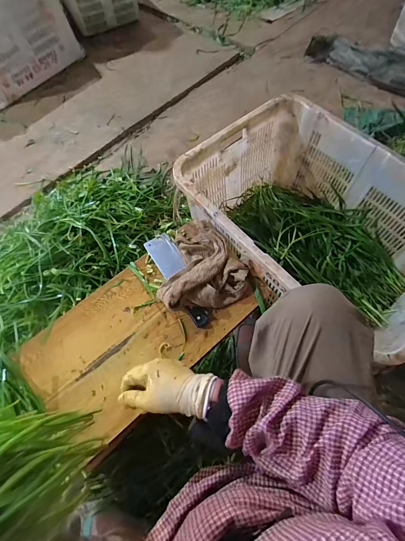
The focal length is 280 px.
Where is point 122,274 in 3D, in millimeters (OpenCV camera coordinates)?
(-210, 10, 741)

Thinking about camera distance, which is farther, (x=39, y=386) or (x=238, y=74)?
(x=238, y=74)

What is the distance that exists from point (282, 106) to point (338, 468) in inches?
37.25

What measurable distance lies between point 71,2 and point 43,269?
1727 mm

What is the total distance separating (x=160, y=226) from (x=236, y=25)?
5.588ft

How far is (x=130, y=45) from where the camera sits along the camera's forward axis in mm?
1797

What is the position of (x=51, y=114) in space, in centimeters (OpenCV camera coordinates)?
(-78.4, -80.9, 146.0)

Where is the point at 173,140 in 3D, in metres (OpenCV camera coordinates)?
(-0.140, -0.629, 1.360)

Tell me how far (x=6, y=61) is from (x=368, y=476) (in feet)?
6.802

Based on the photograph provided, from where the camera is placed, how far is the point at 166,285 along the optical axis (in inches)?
27.86

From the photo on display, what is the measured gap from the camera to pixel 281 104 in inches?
35.00

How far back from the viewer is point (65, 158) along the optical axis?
129.5 centimetres

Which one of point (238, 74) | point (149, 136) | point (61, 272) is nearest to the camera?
point (61, 272)

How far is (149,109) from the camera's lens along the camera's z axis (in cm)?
145.9

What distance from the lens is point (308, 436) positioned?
337mm

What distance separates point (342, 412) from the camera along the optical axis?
13.98 inches

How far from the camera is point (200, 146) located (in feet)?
2.576

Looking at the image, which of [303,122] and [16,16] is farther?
[16,16]

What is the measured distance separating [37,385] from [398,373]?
3.144 ft

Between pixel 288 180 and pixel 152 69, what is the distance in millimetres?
1172

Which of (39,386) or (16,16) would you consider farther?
(16,16)

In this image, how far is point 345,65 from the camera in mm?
1671

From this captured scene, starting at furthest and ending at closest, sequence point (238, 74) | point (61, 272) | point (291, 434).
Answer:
point (238, 74) → point (61, 272) → point (291, 434)
